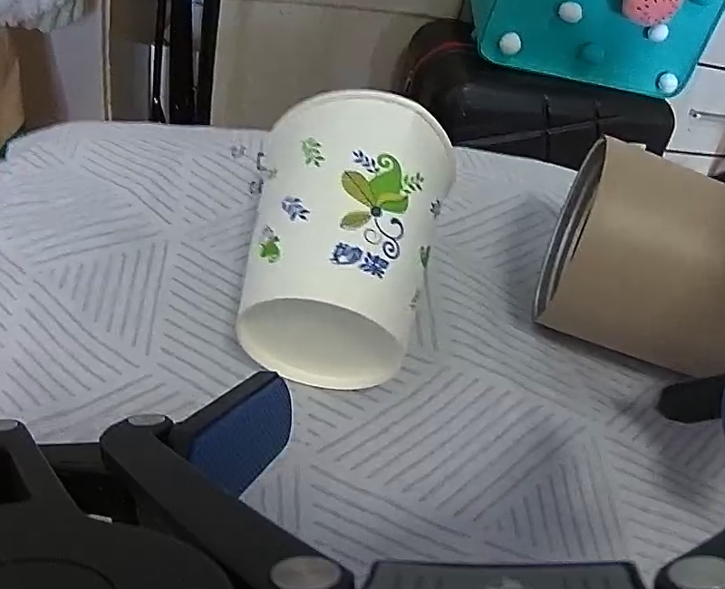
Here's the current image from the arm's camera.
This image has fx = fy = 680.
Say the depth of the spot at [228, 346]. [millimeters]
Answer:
I'd say 228 millimeters.
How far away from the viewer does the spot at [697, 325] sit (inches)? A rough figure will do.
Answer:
Around 8 inches.
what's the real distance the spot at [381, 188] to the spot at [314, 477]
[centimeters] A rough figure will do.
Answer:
9 centimeters
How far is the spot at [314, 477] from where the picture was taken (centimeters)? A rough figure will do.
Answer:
Estimated at 20 centimeters.
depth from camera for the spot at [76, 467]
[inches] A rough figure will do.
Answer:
The depth is 4 inches.
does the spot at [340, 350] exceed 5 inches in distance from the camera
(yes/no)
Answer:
yes
